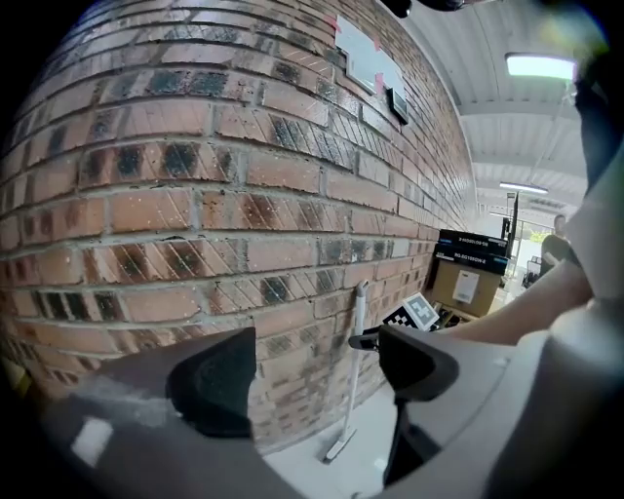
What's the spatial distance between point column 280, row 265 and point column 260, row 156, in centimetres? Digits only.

15.7

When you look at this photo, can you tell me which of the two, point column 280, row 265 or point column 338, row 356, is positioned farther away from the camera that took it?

point column 338, row 356

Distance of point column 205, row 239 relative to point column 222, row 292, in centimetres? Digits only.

7.6

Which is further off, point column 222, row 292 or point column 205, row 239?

point column 222, row 292

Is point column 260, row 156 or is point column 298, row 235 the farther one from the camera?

point column 298, row 235

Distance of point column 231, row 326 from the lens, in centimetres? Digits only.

19.5

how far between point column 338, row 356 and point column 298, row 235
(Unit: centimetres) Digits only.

36.8

